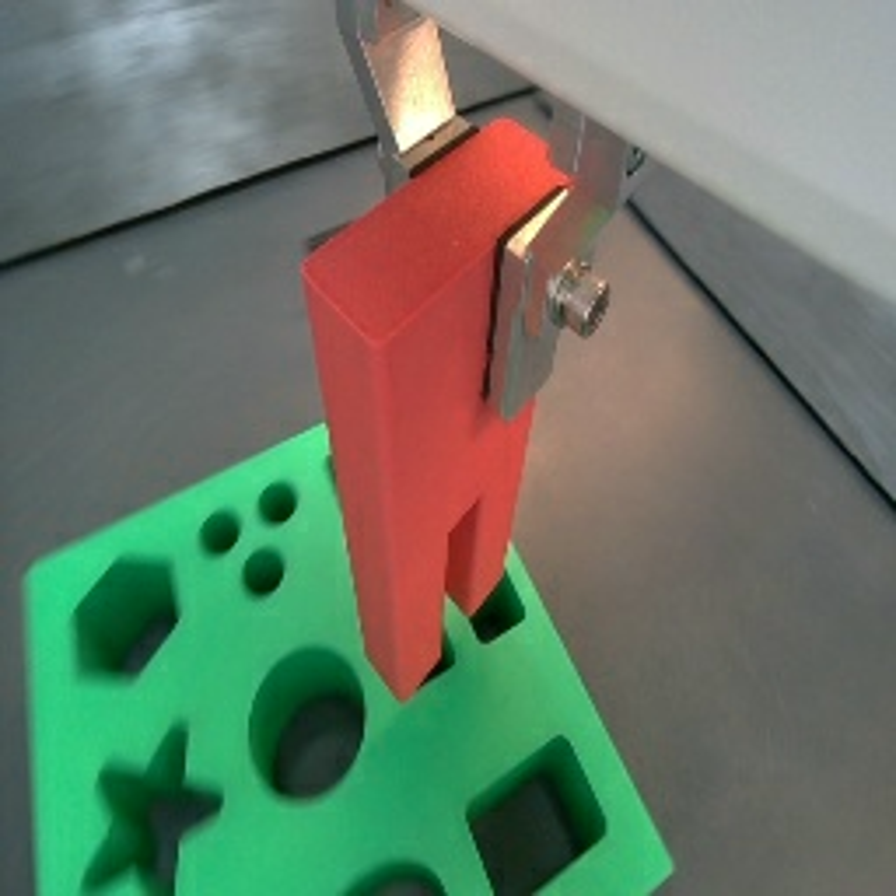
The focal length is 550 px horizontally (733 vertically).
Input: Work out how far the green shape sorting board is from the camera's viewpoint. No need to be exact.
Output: The camera is 0.24 meters from the green shape sorting board.
